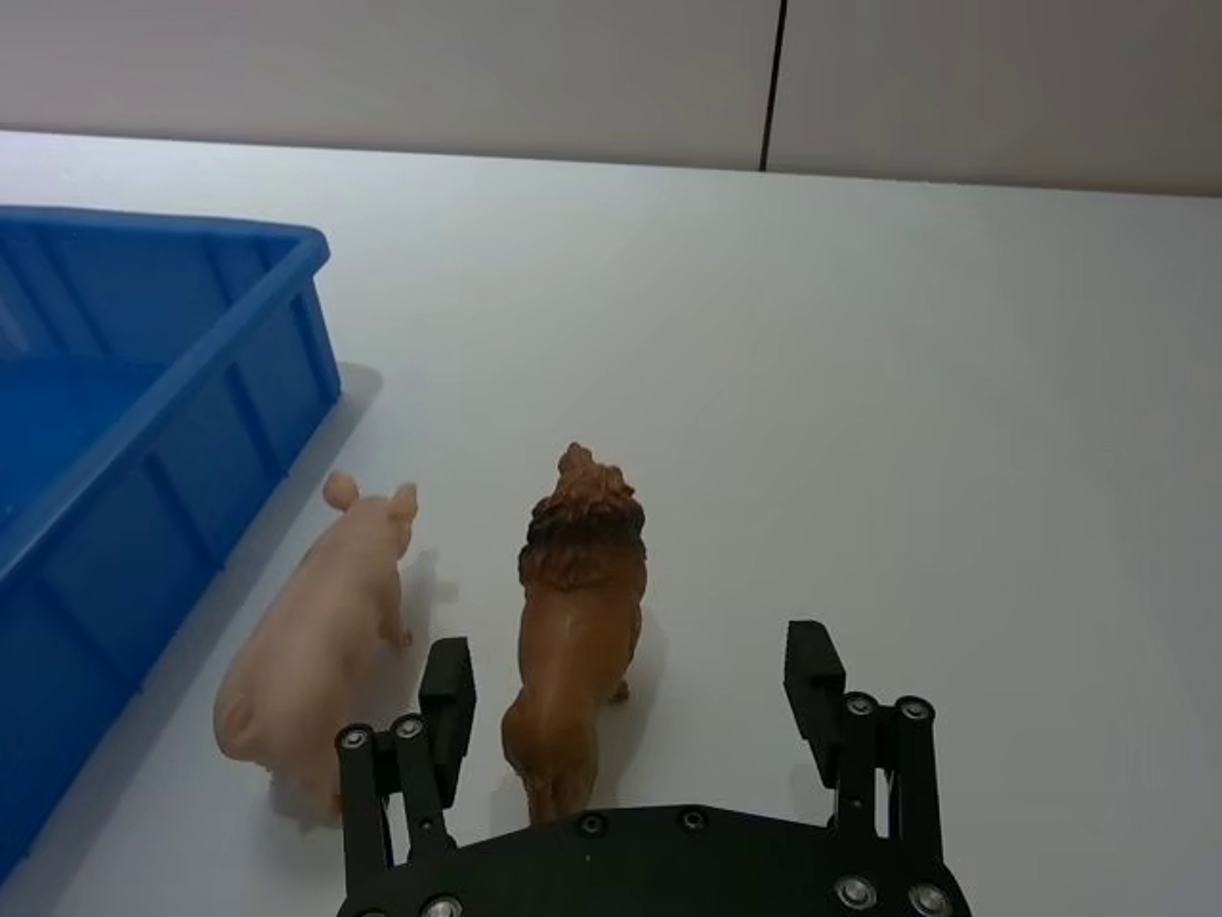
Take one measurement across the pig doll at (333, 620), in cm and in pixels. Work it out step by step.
Actual size: about 8.2 cm
Edge pixels: (268, 771), (388, 496)
Size in pixels = sqrt((388 - 268)^2 + (771 - 496)^2) = 300 px
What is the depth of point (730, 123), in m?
0.50
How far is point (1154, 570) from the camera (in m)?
0.26
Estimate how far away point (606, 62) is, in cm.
48.6
